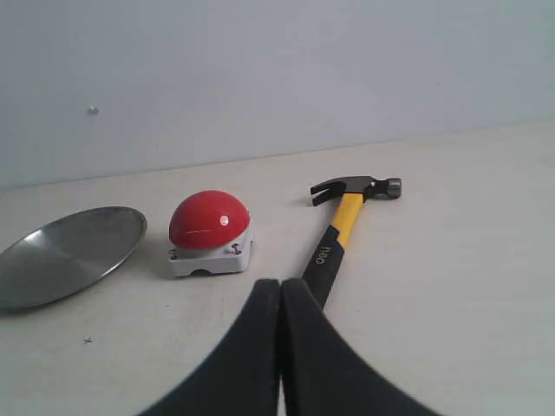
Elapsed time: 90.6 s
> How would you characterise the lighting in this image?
Soft, even and fairly bright.
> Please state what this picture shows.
The picture shows a metallic dish, a red dome-shaped button on a white base, and a hammer resting on a pale surface, with a dark pointed gripper in the foreground.
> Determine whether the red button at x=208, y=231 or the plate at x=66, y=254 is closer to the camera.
red button
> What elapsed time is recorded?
The recorded elapsed time is 90.6 seconds.
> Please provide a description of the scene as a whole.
A light-coloured surface with scattered dark specks extends towards a plain, pale wall. A shallow grey metallic dish lies at the left, with a red domed button on a white base beside it and a hammer with a black and yellow handle further to the right. Dark, tapering gripper parts project into view from the bottom edge.
